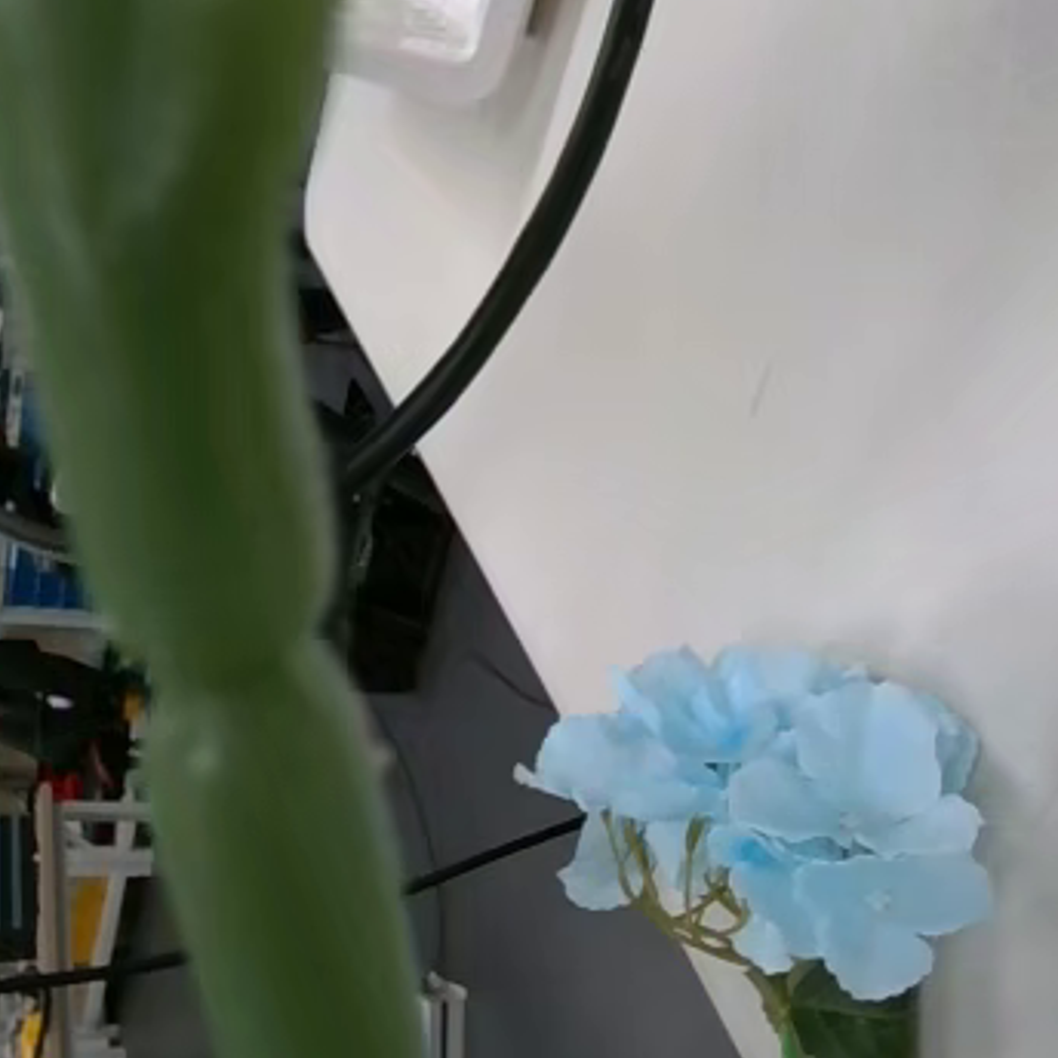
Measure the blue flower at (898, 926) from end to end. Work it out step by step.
True size ~ 3.6 cm
Edge pixels: (815, 931), (978, 922)
Apparent size = sqrt((978 - 815)**2 + (931 - 922)**2) = 163 px
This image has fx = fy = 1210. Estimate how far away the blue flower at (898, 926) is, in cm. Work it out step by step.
Distance = focal length * true size / apparent size = 1210 * 3.6 / 163 = 26.7 cm
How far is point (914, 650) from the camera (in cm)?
34.4
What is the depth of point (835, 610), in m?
0.38
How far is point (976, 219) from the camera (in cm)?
33.1
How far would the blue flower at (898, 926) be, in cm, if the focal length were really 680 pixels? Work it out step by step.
Distance = focal length * true size / apparent size = 680 * 3.6 / 163 = 15.0 cm
